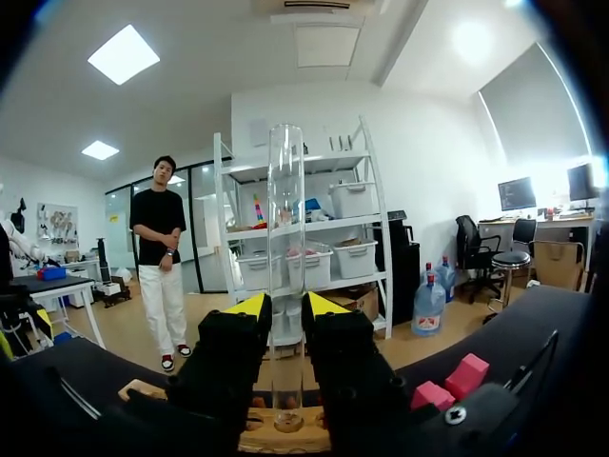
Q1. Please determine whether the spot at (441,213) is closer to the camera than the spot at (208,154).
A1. Yes.

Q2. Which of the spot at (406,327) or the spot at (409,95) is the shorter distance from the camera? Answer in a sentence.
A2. That would be the spot at (406,327).

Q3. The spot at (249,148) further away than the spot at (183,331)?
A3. Yes.

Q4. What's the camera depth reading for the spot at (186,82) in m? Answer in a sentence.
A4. The spot at (186,82) sits about 1.59 m away.

